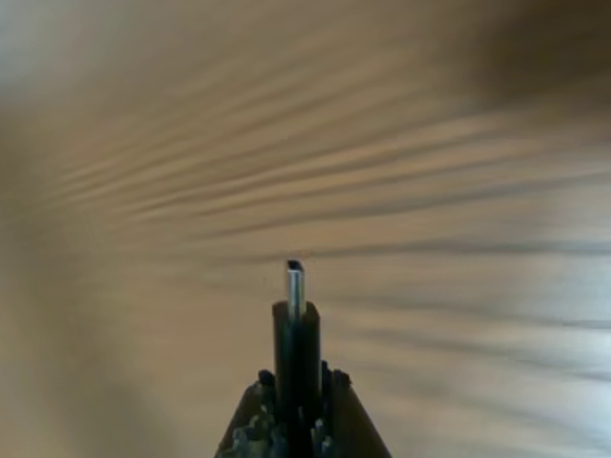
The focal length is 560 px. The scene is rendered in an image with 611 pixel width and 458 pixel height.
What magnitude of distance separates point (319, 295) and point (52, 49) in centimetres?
17.5

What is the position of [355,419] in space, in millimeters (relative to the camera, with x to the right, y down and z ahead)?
(7, 26, 78)

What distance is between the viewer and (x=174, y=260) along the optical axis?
23.9 cm

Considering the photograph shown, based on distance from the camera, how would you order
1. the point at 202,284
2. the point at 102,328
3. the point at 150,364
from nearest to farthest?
1. the point at 202,284
2. the point at 150,364
3. the point at 102,328

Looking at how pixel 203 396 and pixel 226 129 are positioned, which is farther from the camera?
pixel 203 396

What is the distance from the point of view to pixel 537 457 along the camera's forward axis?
0.149 meters

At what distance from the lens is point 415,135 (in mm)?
143

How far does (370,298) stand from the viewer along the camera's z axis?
0.171m

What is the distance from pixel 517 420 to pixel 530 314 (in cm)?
3.2

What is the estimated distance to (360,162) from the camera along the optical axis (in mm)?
157

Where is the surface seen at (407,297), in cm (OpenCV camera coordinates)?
(2.9, 1.9, 16.1)

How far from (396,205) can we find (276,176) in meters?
0.046

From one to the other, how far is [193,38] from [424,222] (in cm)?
10.1

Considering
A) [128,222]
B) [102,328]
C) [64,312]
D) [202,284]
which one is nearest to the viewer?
[202,284]

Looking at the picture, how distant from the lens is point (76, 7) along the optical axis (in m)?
0.229

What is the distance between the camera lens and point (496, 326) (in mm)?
145

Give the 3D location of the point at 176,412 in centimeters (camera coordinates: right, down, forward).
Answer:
(-6.7, 9.5, 28.6)

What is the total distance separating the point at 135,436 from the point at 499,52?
304 millimetres

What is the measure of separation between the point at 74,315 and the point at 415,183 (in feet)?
0.871

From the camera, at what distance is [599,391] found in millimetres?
132

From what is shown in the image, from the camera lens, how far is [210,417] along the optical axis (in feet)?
0.858

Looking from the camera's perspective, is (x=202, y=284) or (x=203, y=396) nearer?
(x=202, y=284)
